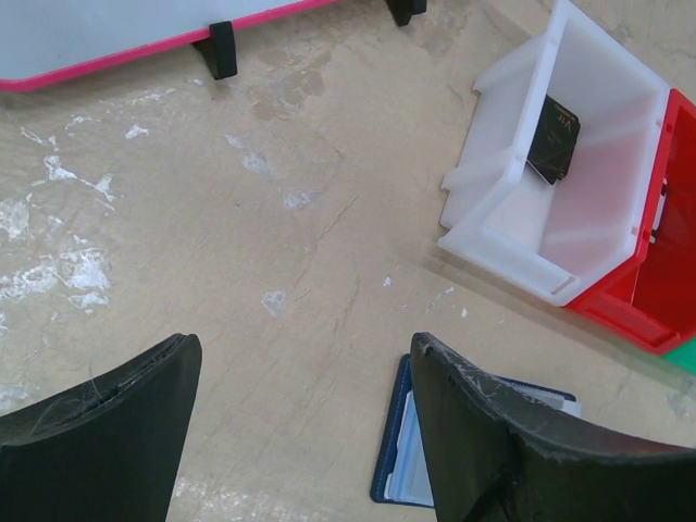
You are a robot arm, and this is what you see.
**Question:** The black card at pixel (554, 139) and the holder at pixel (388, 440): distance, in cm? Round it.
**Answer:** Around 28 centimetres.

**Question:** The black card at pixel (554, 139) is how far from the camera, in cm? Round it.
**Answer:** Around 40 centimetres.

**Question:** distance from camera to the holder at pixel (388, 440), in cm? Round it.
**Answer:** Around 32 centimetres.

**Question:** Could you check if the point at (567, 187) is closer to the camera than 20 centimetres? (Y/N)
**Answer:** N.

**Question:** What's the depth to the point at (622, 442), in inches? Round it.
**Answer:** Around 3 inches.

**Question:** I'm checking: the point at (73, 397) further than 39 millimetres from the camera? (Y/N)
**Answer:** Y.

